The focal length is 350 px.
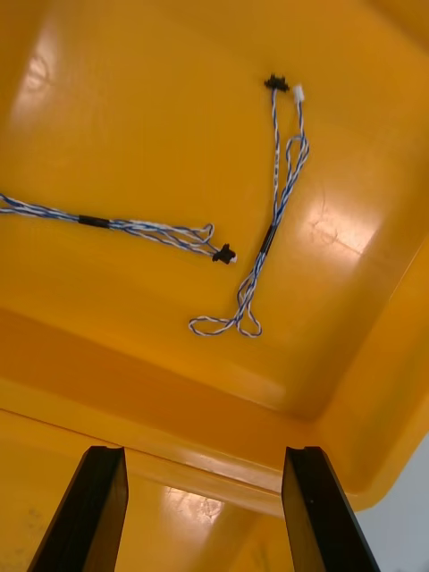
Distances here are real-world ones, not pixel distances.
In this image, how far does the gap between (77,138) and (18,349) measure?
125 millimetres

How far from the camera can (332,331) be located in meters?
0.263

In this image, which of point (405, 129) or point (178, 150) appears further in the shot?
point (405, 129)

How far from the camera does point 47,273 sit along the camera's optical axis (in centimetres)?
21.9

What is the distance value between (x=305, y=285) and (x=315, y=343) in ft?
0.153

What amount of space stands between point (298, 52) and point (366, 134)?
0.223 feet

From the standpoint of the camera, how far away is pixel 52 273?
0.219m

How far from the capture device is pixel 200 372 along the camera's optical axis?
0.252m

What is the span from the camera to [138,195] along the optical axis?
0.709 feet

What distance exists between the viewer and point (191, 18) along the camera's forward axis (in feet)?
0.653

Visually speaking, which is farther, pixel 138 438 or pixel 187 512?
pixel 187 512

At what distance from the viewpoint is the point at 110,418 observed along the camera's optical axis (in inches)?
7.08

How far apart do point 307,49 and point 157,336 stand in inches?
8.04

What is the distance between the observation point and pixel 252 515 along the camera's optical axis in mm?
293

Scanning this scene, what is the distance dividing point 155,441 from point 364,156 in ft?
0.724

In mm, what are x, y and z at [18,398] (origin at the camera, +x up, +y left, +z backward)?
(-54, 91, -169)

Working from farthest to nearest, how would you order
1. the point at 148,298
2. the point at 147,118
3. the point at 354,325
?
1. the point at 354,325
2. the point at 148,298
3. the point at 147,118

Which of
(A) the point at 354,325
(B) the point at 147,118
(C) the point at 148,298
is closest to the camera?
(B) the point at 147,118

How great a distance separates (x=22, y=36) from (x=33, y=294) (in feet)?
0.471

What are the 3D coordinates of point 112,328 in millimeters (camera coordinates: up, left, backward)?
(-28, 63, -234)

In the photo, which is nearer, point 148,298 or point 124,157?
point 124,157

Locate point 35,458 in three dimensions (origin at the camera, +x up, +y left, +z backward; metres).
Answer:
(-0.122, 0.121, -0.247)

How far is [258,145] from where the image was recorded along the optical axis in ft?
0.726
